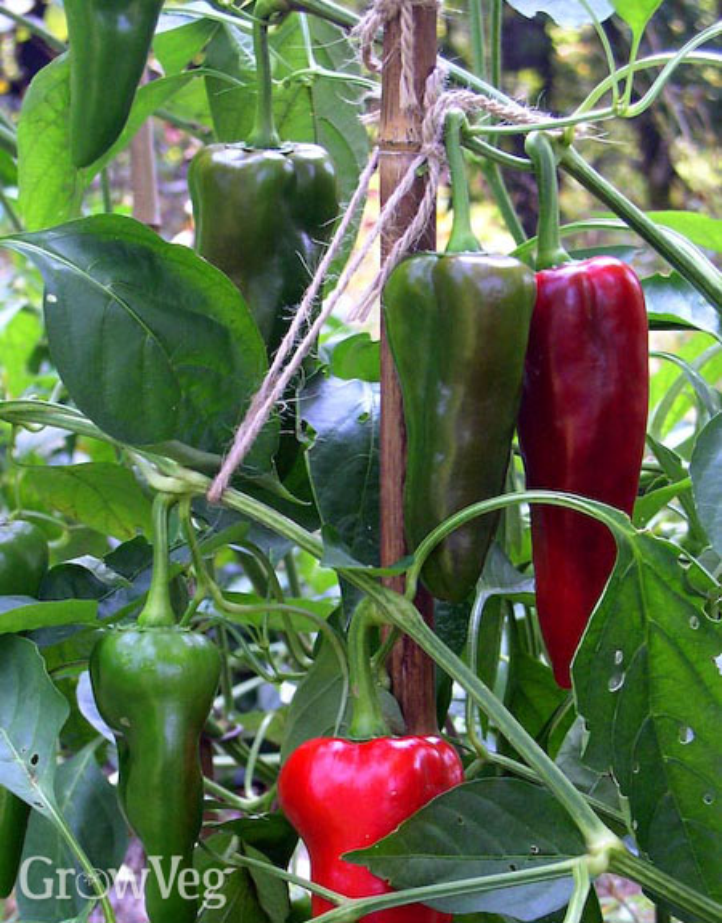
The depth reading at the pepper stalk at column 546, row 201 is 52 centimeters.
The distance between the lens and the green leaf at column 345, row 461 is 52 centimeters.
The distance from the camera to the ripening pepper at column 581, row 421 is 51 centimeters.
